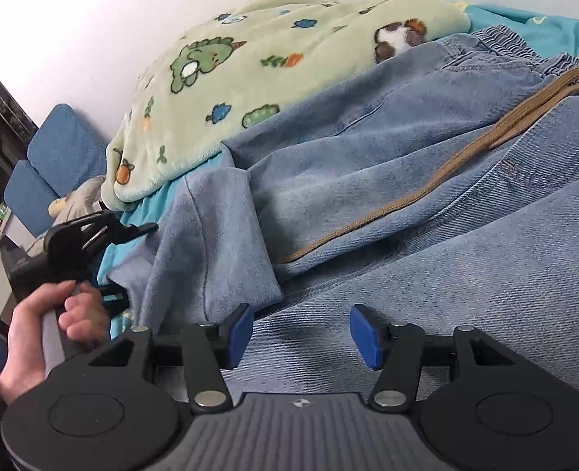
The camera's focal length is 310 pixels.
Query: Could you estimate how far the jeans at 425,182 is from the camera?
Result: 0.191 metres
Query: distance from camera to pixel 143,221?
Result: 0.571 metres
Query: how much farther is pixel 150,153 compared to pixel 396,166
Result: 0.394 metres
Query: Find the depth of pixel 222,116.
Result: 0.514 metres
